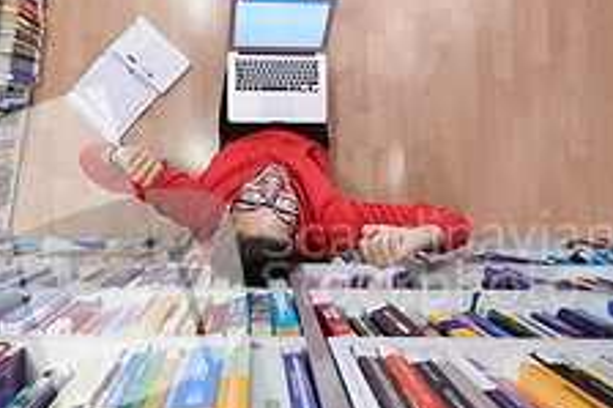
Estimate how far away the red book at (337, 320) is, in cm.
128.8
